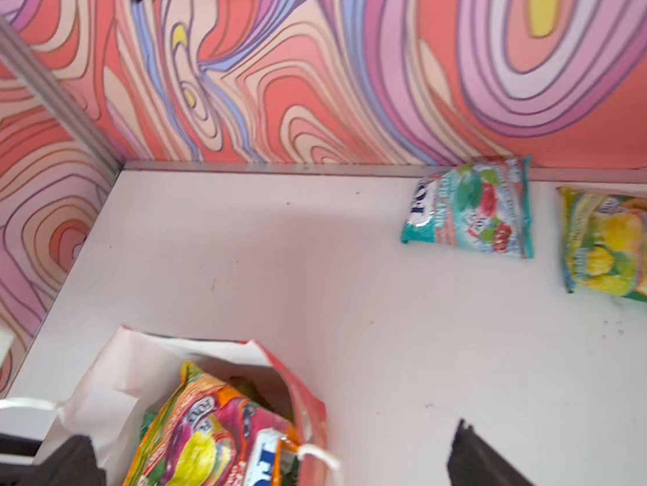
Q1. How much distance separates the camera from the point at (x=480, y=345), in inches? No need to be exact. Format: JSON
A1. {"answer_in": 19}

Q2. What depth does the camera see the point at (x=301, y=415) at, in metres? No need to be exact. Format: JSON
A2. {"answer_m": 0.27}

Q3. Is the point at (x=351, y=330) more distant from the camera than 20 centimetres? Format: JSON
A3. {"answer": true}

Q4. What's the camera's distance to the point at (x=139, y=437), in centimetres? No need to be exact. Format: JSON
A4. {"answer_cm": 31}

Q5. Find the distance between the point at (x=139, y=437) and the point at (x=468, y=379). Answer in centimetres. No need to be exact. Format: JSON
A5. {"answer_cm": 35}

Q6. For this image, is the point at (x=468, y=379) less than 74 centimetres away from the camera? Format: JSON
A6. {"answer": true}

